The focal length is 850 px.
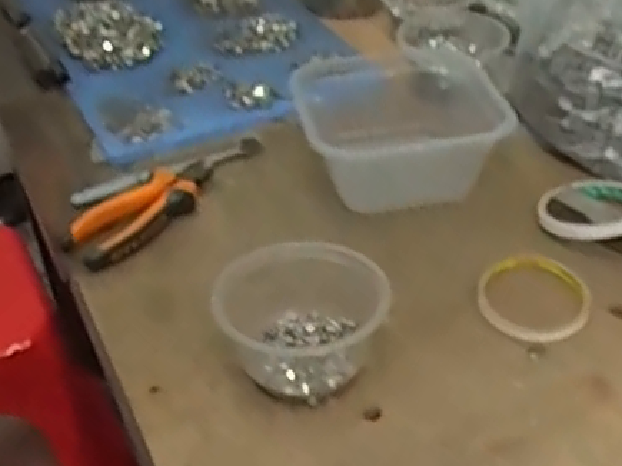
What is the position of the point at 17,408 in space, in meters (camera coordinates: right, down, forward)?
(-0.350, 0.209, 1.032)

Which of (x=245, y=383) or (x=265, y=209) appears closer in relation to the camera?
(x=245, y=383)

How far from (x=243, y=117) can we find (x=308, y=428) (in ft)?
1.307

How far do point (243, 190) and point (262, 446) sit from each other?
27.4 centimetres

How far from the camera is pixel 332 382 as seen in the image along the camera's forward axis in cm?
56.2

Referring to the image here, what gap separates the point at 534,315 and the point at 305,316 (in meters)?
0.166

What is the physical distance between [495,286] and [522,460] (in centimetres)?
15.5

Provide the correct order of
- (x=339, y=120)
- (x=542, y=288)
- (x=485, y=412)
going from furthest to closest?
(x=339, y=120) > (x=542, y=288) > (x=485, y=412)

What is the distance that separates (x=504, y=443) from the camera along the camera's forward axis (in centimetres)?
52.9

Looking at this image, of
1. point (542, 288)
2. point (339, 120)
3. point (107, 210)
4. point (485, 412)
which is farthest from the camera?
point (339, 120)

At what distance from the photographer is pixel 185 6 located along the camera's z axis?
102.7cm

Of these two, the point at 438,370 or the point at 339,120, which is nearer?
the point at 438,370

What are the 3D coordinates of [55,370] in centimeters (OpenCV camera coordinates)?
(-30.6, 16.5, 103.4)

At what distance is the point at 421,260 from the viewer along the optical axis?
66.5cm

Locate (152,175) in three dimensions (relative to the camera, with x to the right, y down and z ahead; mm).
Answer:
(-135, -49, 733)

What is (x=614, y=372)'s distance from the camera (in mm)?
569

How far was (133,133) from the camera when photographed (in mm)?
814

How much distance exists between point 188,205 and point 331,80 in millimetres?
174

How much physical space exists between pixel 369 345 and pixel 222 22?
55.3 centimetres

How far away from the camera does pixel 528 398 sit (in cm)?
55.8

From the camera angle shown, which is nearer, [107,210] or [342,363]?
[342,363]

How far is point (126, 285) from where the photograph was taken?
672 mm

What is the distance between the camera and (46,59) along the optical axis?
0.925 metres
